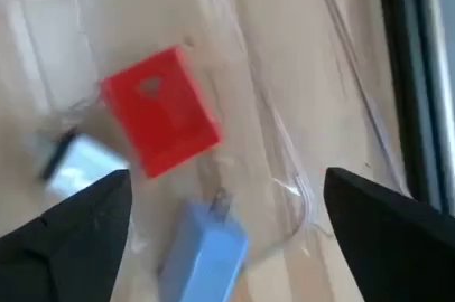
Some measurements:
The light blue block at pixel 205,252 is the target. How far do I shift sideways and vertically to align?
A. left 9 mm, down 64 mm
B. left 9 mm, up 64 mm
A. left 9 mm, down 64 mm
how much do we shift the wrist sideways to center the fingers on the red block at pixel 160,125
A. right 31 mm
B. left 31 mm
B. left 31 mm
How far away from the viewer does the light blue block at pixel 205,252 sit?
A. 111 mm
B. 173 mm
B. 173 mm
